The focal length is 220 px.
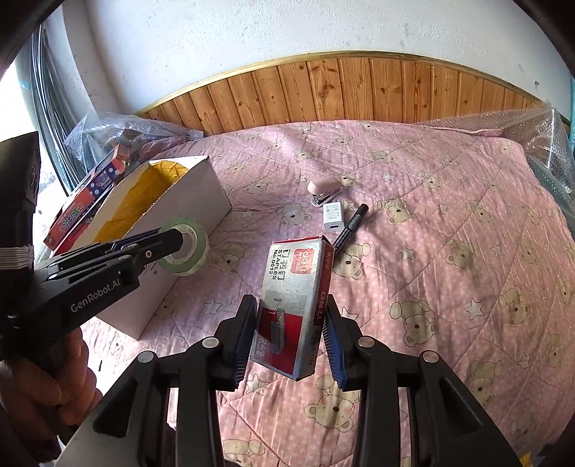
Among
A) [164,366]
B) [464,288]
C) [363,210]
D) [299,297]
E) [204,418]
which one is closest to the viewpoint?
[204,418]

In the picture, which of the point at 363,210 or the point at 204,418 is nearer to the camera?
the point at 204,418

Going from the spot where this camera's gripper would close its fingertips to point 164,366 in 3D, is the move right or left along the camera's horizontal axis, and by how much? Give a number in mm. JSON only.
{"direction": "left", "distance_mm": 47}

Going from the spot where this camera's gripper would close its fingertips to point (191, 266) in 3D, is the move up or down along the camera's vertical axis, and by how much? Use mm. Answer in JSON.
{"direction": "up", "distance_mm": 19}

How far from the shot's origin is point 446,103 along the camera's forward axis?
431 millimetres

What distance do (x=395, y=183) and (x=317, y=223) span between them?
18.0 centimetres

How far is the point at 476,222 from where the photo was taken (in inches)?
10.78

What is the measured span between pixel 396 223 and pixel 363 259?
89 mm

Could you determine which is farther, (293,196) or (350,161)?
(350,161)

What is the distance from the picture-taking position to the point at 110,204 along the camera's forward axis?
0.366 meters

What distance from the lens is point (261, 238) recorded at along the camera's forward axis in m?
0.354

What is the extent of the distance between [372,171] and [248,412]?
1.479 ft

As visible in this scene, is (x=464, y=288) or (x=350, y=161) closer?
(x=464, y=288)

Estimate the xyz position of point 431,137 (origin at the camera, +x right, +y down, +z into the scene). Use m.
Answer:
(0.399, -0.294, 0.467)

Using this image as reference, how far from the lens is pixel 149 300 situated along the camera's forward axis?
0.937 feet

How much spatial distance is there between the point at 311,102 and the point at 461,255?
604mm

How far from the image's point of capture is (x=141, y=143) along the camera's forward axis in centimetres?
75.0

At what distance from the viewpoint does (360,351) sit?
0.074 metres

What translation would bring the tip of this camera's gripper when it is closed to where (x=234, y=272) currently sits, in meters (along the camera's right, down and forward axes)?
(-0.080, 0.006, 0.191)

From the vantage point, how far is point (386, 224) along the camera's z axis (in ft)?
1.042

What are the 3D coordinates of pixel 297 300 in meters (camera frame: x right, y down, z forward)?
(0.005, 0.027, 0.104)

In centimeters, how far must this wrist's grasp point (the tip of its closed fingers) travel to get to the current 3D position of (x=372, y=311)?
15.4

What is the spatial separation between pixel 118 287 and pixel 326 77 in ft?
2.284

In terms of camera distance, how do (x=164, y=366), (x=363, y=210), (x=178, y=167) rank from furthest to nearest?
(x=178, y=167) → (x=363, y=210) → (x=164, y=366)

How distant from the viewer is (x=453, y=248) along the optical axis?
25.7 cm

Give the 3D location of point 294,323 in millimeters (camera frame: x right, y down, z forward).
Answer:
(3, 38, 100)

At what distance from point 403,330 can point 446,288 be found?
0.289ft
